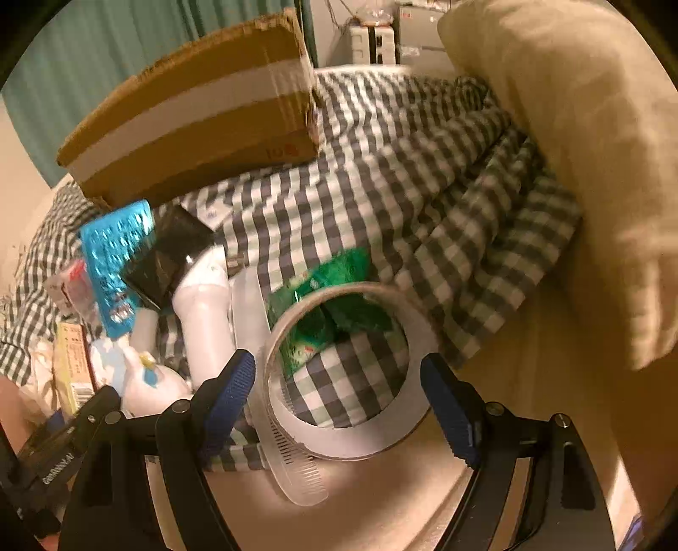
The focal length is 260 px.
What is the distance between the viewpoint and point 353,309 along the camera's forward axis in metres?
0.14

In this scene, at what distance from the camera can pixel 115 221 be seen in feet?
0.49

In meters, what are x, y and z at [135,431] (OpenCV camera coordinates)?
(-0.065, 0.047, 0.061)

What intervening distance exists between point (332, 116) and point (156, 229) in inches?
9.05

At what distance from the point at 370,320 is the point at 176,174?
0.740 feet

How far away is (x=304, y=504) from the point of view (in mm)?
116

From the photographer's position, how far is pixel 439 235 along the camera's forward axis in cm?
16.4

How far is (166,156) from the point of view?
0.18 m

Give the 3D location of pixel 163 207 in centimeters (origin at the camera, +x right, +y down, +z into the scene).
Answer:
(-18.2, -9.2, 23.5)

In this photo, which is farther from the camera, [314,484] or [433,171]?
[433,171]

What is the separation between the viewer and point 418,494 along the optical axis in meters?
0.11

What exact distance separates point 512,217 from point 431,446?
6.42 inches

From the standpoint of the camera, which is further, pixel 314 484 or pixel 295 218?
pixel 295 218

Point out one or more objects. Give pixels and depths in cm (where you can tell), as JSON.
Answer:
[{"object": "beige pillow", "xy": [572, 148]}, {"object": "clear comb", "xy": [293, 466]}, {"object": "green packet", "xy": [335, 297]}, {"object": "bed", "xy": [547, 382], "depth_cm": 12.7}]

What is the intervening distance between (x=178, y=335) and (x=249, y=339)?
0.06 m

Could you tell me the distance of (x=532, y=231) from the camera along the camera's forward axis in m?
0.13

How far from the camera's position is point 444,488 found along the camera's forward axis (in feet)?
0.36
